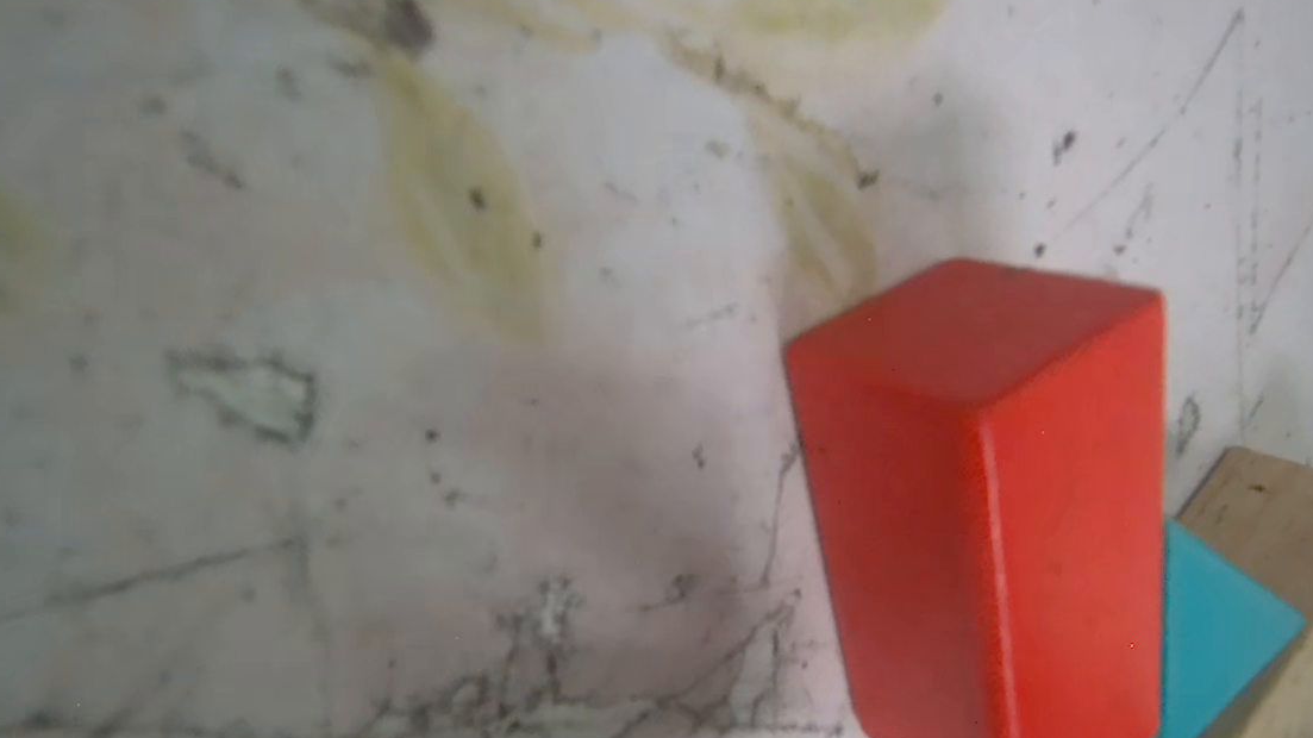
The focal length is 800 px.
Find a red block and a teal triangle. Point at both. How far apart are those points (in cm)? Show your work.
Red block: pixel (980, 393), depth ≈ 7.4 cm
Teal triangle: pixel (1233, 625), depth ≈ 11.5 cm
Difference across the image ≈ 5.8 cm
Depth difference = 11.5 − 7.4 = 4.1 cm
Straight-line distance = √(difference across the image² + depth difference²) = √(5.8² + 4.1²) = 7.1 cm
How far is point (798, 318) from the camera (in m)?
0.10
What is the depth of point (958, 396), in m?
0.07
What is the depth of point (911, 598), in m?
0.09
